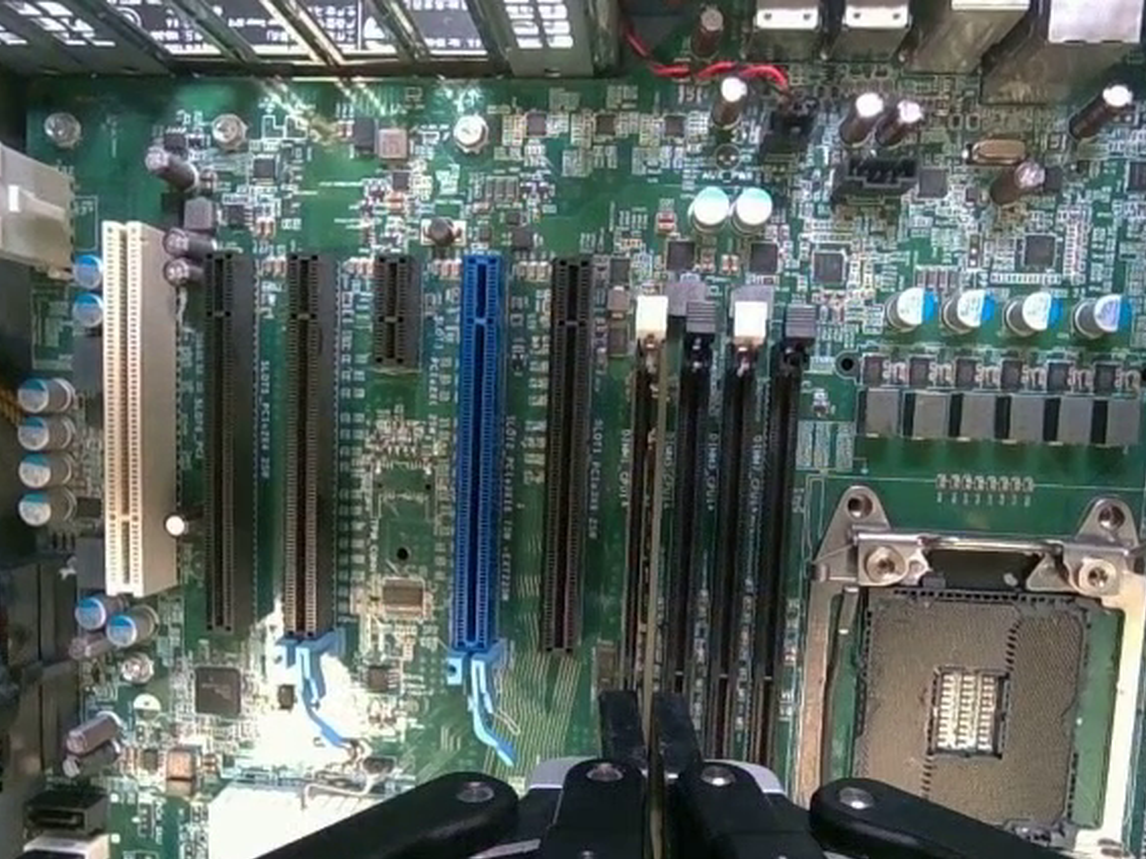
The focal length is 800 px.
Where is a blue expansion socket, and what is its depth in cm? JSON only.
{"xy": [474, 464], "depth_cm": 18.2}
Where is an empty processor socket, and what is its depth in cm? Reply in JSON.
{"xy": [970, 689], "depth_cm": 18.4}
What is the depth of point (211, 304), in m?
0.182
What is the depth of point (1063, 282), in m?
0.175
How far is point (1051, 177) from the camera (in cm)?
17.3
